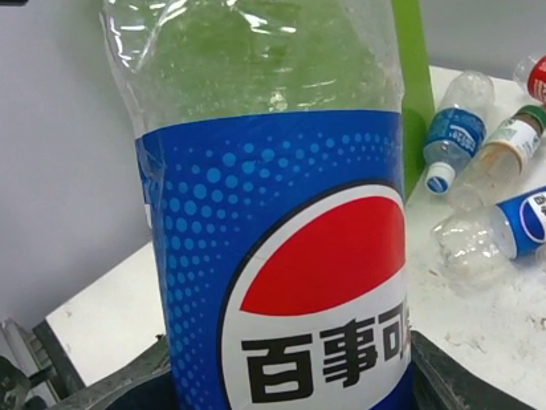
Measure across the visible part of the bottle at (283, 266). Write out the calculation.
Real span ~ 4.1 cm
Opposite edges: (158, 271), (403, 263)
Span in the image = sqrt((403 - 158)**2 + (271 - 263)**2) = 245 px
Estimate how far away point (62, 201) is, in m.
0.769
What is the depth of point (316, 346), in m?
0.088
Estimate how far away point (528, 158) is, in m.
0.648
